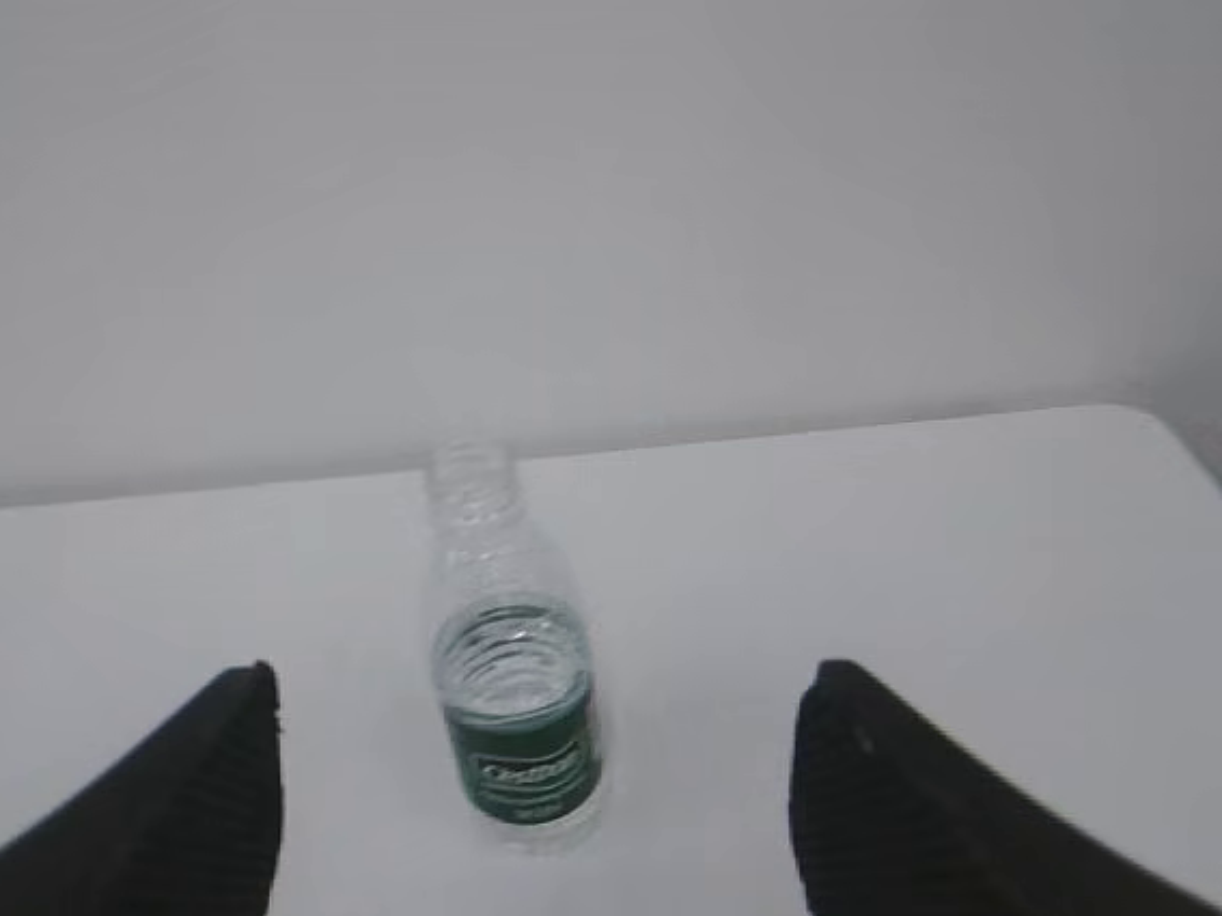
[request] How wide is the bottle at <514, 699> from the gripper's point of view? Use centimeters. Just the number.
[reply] 5.5
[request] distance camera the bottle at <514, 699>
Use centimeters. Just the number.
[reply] 36.8
